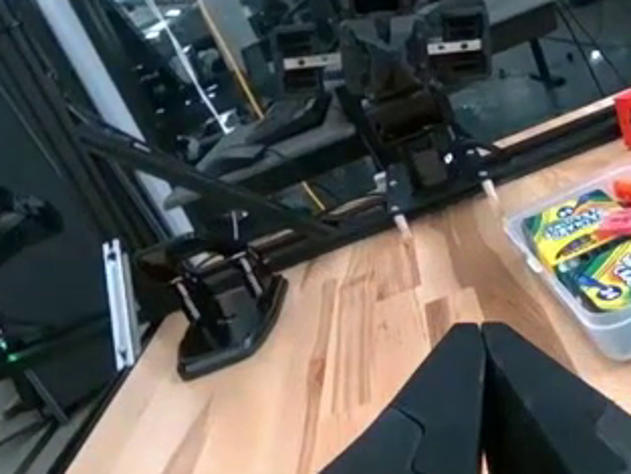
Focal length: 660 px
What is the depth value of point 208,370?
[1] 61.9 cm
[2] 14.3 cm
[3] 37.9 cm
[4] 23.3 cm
1
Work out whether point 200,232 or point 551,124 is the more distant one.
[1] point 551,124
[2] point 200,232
1
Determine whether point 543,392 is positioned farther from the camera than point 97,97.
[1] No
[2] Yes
1
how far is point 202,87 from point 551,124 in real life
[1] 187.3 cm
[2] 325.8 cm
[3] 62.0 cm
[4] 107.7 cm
2
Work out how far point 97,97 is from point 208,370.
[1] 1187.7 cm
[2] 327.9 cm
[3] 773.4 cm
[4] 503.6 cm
2
